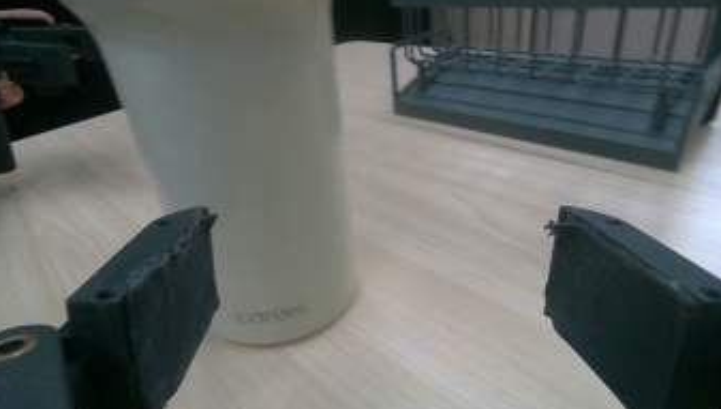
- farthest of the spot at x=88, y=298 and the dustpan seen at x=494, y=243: not found
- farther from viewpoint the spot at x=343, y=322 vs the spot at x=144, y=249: spot at x=343, y=322
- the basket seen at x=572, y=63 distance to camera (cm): 37.5
